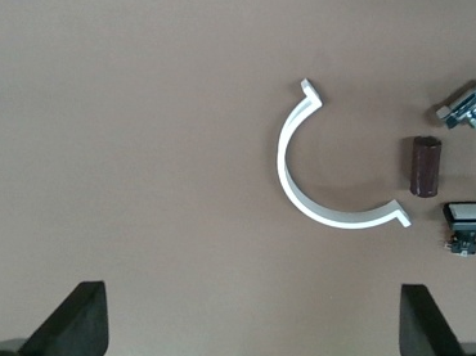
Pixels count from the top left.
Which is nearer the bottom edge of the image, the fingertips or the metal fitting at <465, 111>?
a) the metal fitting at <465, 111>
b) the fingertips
b)

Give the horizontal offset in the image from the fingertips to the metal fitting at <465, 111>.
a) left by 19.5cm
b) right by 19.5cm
b)

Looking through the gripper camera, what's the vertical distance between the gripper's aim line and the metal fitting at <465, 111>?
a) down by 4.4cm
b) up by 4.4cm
b)

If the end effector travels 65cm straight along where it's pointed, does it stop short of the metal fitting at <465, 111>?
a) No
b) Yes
a)

